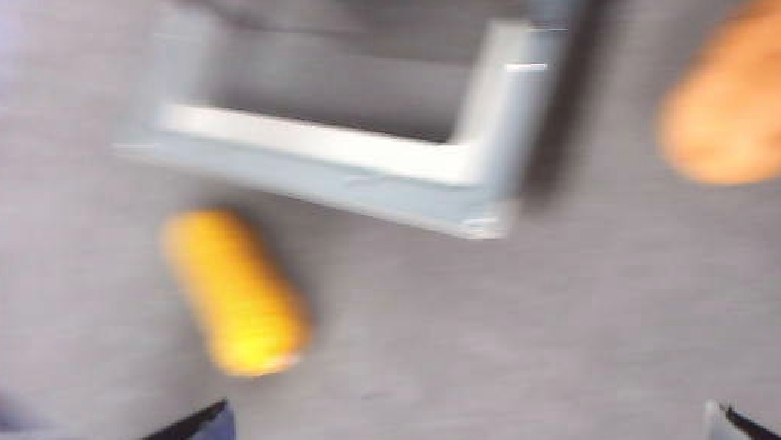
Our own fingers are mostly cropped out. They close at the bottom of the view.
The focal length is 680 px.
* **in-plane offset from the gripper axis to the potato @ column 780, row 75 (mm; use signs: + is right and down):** (116, -52)
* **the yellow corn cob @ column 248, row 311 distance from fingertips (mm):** 305
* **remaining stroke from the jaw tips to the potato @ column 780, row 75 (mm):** 165
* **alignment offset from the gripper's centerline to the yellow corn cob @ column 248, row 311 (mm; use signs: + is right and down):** (-137, 88)
